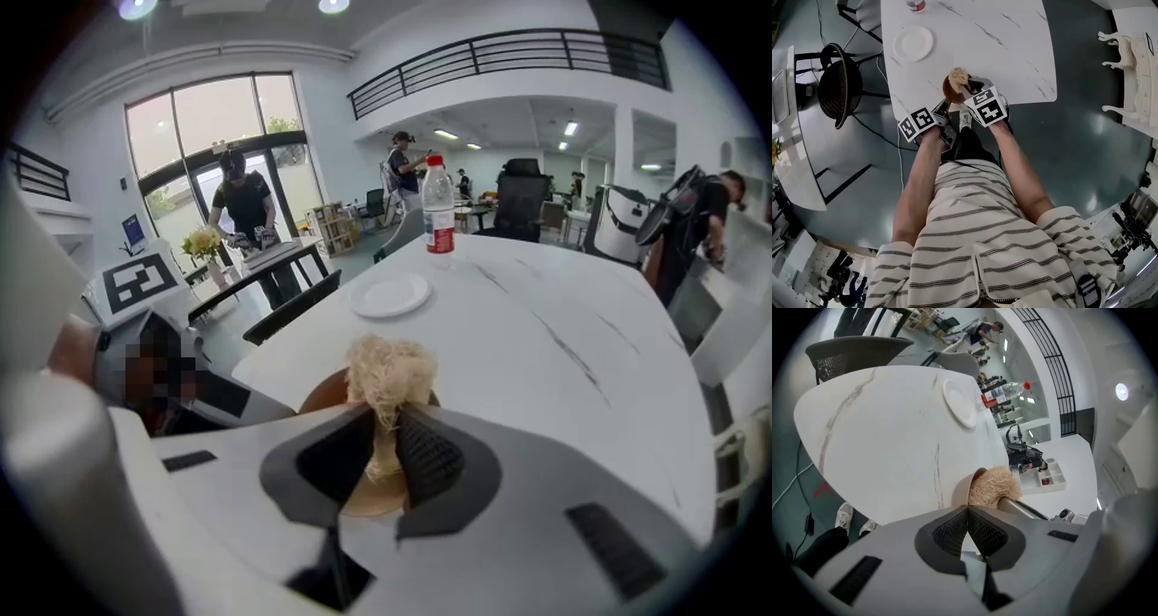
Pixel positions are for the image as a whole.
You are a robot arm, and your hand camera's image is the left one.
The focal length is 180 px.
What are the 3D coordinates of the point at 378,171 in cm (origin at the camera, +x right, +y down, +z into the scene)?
(-28.1, -368.8, 406.8)

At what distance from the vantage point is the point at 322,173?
10.610ft

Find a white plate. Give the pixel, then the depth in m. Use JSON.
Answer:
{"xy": [390, 294], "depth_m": 0.335}

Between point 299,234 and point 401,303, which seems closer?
point 401,303

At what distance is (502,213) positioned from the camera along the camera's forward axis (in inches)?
58.87

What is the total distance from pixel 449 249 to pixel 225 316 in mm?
3198

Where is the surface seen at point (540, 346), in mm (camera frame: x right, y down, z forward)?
(191, 45, 187)

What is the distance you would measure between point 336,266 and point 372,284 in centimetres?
252.0

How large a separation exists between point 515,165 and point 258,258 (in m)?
2.207

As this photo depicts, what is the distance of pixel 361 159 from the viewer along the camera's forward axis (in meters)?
3.646

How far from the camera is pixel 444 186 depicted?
0.947 ft

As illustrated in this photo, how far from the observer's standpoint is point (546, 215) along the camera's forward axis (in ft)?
10.005

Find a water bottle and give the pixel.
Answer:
(438, 205)

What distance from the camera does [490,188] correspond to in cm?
507.8

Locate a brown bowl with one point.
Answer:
[322, 394]

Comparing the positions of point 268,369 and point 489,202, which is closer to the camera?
point 268,369

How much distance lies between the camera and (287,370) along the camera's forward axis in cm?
23.3

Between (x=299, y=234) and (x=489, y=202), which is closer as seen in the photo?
(x=299, y=234)

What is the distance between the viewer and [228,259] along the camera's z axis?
9.174ft

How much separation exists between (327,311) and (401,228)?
2.716 ft
